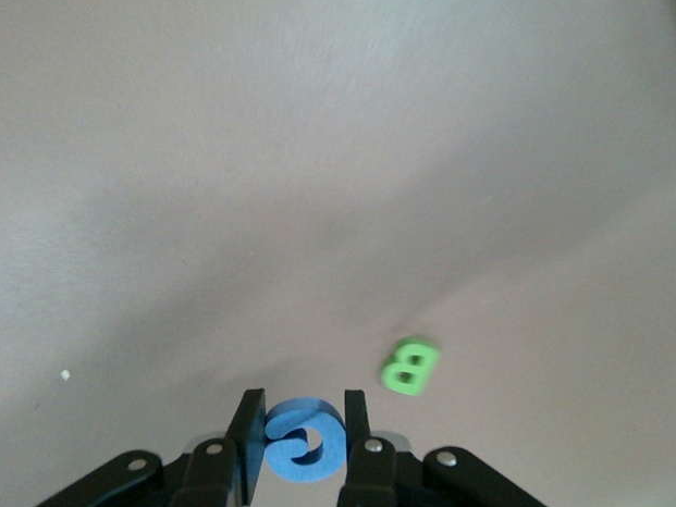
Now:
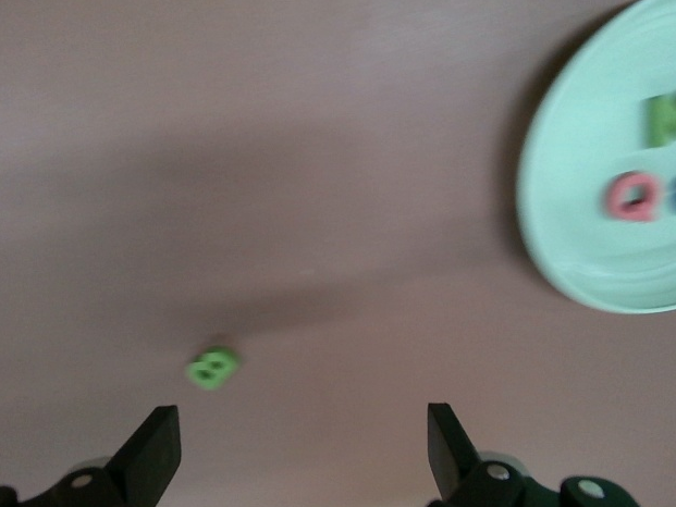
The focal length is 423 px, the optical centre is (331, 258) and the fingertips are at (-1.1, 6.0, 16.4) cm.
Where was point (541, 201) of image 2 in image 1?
out of view
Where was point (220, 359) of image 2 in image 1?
[420, 350]
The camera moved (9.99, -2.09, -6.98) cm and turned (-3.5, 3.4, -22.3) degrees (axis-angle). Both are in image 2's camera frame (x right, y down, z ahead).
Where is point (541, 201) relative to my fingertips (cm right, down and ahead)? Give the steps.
Match in image 1: out of view, so can't triangulate
Depth by eye ~ 26.5 cm
Right of the camera = (x - centre x) * depth / focal length = (541 - 331) * 26.5 / 423 = 13.2 cm
Down from the camera = (y - centre y) * depth / focal length = (201 - 258) * 26.5 / 423 = -3.6 cm
Offset = (right, down, depth) - fingertips = (13.2, -3.6, 26.5) - (-1.1, 6.0, 16.4) = (14.3, -9.6, 10.1) cm
Between the fingers? no
